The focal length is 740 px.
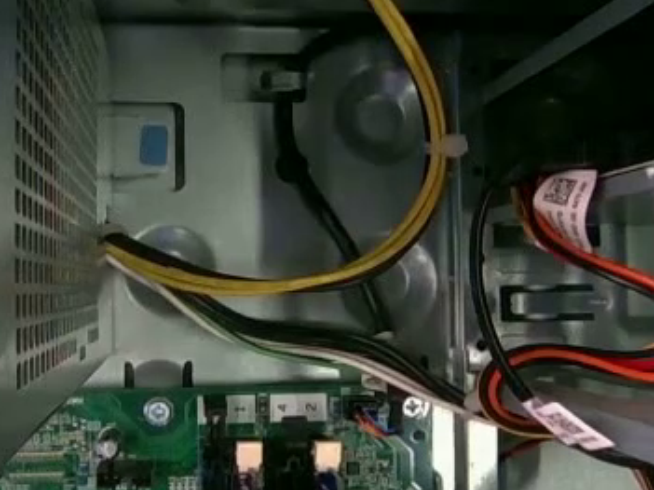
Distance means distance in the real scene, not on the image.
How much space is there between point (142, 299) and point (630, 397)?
0.129 m

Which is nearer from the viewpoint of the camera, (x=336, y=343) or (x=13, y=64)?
(x=13, y=64)

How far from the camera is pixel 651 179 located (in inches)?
6.06

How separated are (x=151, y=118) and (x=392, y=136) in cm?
7.4

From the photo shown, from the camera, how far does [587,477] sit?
24.6cm

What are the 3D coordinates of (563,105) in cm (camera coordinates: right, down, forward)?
(5.6, -3.3, 18.6)

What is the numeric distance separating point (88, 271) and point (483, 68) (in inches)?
5.41

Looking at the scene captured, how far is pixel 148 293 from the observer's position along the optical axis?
21.5 cm

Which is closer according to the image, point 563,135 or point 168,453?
point 563,135

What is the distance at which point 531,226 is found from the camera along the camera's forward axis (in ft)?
0.587

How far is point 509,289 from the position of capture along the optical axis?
231 millimetres

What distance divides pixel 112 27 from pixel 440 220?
0.381 feet

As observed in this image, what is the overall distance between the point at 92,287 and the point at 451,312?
0.113 m

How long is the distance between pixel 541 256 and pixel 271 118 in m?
0.092

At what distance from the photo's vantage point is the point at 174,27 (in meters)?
0.222

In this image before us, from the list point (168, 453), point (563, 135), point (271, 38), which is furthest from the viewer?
point (271, 38)

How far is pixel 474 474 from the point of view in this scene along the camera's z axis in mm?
227

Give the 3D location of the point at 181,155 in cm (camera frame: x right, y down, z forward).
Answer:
(-4.4, -2.7, 22.0)

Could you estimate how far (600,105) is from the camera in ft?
0.563

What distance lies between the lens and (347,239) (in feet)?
0.740

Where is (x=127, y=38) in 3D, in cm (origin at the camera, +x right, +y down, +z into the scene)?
(-6.0, -6.3, 21.8)

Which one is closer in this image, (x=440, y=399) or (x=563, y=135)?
(x=563, y=135)

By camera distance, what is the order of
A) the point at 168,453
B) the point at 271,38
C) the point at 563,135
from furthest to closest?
the point at 271,38
the point at 168,453
the point at 563,135
